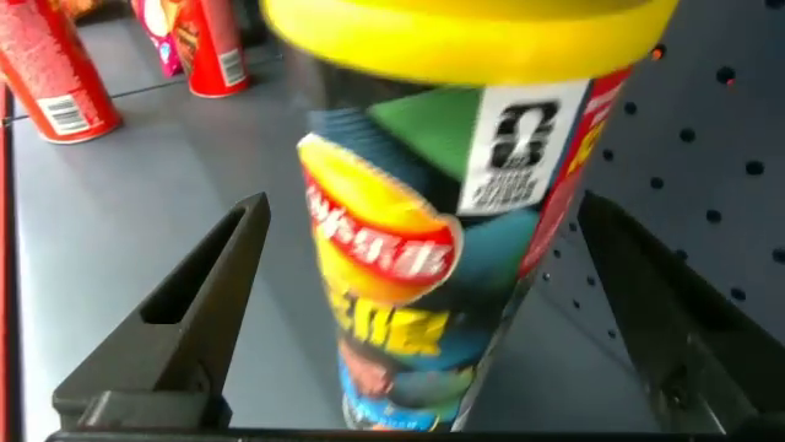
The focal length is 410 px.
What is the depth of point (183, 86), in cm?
45.7
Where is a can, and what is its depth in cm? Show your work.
Position in the image: (202, 26)
Edge pixels: (178, 52), (238, 35)
Apparent size = √((238 − 178)² + (52 − 35)²) = 62 px
Physical size ≈ 6.1 cm
Depth = focal length × physical size / apparent size = 410 × 6.1 / 62 = 40.3 cm
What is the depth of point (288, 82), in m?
0.47
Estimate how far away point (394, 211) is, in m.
0.07
